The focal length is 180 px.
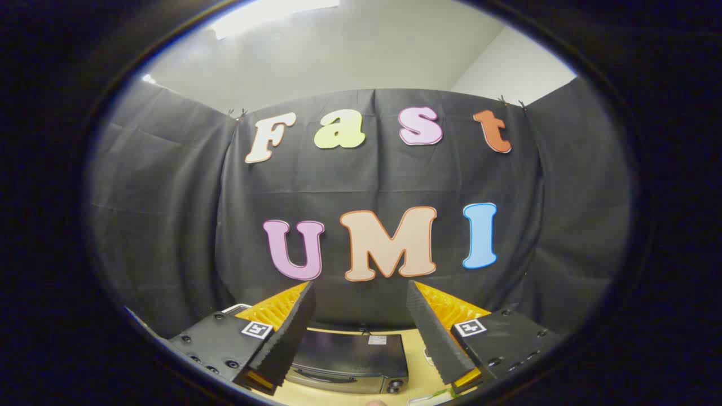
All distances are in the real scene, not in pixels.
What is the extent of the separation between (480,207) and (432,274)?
36.7 cm

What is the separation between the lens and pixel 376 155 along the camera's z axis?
703 millimetres

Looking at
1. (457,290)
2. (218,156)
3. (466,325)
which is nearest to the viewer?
(466,325)

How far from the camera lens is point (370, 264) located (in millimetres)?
665

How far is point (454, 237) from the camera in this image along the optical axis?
650 millimetres

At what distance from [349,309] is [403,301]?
226 mm

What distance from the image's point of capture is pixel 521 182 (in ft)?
2.094

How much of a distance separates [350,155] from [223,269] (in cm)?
91.1

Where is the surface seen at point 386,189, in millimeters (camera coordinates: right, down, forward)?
(81, -90, 688)

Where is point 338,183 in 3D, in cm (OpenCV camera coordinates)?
(-10.3, -12.0, 70.8)

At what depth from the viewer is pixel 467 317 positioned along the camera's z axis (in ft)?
0.250

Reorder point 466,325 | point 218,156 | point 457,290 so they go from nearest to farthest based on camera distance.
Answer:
point 466,325, point 457,290, point 218,156

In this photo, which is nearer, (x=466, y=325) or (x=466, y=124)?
(x=466, y=325)

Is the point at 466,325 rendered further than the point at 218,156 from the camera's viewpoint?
No

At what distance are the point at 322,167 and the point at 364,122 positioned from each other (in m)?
0.296

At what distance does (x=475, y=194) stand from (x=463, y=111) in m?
0.489

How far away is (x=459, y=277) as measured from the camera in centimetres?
63.3

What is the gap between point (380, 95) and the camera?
0.741 metres

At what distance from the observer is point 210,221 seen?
69.2 cm

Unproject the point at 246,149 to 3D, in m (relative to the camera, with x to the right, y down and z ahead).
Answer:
(-0.623, -0.366, 0.775)

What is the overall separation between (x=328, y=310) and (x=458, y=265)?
0.586m

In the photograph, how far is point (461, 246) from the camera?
2.113 feet
